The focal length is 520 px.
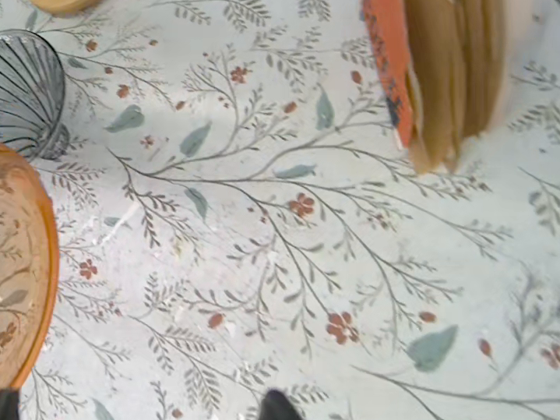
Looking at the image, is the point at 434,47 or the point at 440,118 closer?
the point at 434,47

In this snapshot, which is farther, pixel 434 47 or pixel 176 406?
pixel 176 406

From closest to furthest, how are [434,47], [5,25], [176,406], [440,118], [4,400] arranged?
[4,400], [434,47], [440,118], [176,406], [5,25]

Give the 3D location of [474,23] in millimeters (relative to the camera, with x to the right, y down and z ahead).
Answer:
(103, -98, 317)

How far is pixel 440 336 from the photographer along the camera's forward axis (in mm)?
361

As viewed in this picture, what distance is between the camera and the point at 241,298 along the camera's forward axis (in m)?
0.373

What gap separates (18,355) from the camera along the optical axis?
0.161 meters

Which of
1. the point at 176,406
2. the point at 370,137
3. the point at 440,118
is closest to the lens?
the point at 440,118

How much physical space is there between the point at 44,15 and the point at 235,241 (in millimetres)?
269

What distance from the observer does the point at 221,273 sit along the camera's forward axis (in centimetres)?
37.7

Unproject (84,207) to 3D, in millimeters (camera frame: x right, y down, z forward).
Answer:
(-154, 0, 396)

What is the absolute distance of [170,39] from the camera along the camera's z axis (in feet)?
1.375

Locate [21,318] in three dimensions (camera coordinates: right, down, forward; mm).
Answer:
(-82, 33, 159)

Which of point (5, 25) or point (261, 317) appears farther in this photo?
point (5, 25)

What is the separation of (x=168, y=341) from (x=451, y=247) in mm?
190

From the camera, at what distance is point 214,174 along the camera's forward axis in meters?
0.392

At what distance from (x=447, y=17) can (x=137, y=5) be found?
252 mm

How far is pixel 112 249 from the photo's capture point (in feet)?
1.269

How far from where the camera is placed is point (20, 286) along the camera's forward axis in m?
0.158

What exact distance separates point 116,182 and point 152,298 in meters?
0.087

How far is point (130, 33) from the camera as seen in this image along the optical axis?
1.391ft

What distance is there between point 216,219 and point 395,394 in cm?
14.5

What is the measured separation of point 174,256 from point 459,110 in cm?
20.3
